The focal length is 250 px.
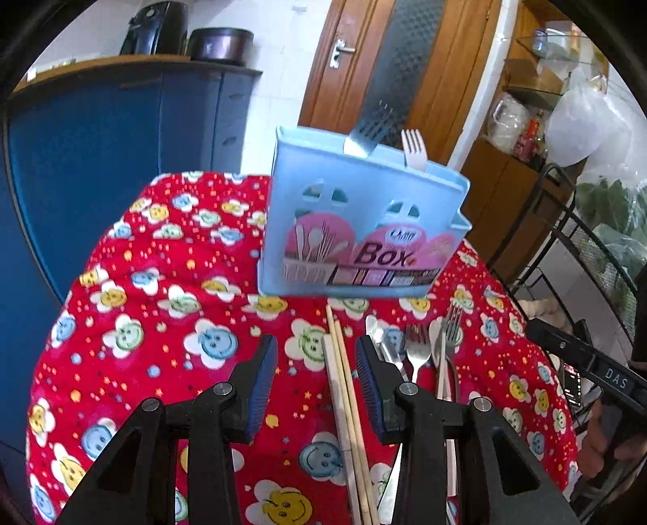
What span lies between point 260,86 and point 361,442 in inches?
57.64

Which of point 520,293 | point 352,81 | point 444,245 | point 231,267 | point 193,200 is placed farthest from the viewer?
point 352,81

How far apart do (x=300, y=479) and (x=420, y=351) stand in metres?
0.14

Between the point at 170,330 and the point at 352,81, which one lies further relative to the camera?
the point at 352,81

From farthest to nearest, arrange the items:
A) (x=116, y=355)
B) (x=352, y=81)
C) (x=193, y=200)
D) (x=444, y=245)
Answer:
(x=352, y=81) → (x=193, y=200) → (x=444, y=245) → (x=116, y=355)

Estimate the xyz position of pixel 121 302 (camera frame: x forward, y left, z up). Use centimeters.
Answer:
(16.6, 17.1, -2.2)

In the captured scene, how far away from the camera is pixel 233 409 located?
0.221 feet

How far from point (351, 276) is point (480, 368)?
168 mm

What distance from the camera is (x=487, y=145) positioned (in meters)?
0.86

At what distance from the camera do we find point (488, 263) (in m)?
0.47

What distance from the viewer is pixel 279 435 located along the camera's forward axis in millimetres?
135

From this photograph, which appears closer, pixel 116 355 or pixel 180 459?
pixel 180 459

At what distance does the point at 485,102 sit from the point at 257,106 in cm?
125.0

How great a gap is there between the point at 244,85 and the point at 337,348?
1274 millimetres

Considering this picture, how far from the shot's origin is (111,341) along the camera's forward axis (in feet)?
0.45

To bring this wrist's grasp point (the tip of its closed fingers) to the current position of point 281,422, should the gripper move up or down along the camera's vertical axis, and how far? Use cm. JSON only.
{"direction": "down", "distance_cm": 6.0}

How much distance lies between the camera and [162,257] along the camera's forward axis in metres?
0.22

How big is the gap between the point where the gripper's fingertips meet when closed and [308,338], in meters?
0.06

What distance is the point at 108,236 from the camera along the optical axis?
0.735ft

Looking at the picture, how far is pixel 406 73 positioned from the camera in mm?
902

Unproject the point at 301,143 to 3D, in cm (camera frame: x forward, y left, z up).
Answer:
(13.5, 1.1, 8.0)

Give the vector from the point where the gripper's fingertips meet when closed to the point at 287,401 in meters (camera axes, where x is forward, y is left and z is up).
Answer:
(0.023, 0.021, -0.049)

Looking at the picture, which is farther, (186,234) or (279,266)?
(186,234)

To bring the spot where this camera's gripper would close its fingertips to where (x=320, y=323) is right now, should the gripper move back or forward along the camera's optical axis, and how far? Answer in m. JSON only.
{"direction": "forward", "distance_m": 0.068}

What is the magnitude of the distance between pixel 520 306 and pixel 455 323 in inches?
10.26

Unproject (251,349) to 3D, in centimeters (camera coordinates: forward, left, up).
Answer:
(16.9, 4.8, -5.1)

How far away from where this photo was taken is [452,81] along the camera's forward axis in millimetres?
867
